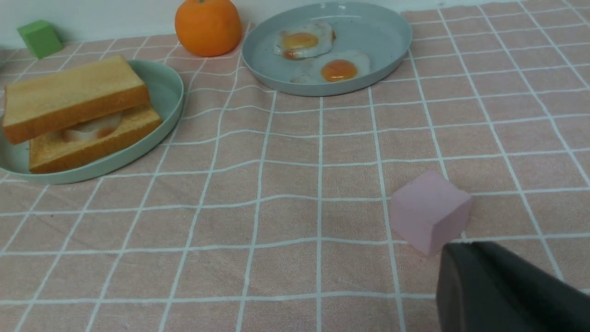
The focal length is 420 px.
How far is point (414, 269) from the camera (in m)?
0.262
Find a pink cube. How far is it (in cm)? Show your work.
Location: (428, 209)
Opposite edges: (401, 187), (459, 234)
Apparent size = sqrt((459 - 401)^2 + (234 - 187)^2) = 75 px
True size ≈ 4.9 cm
Depth = focal length * true size / apparent size = 420 * 4.9 / 75 = 27.4 cm
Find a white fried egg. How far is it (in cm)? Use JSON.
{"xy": [90, 131], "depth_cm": 37.5}
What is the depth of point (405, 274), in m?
0.261
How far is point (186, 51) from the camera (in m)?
0.524
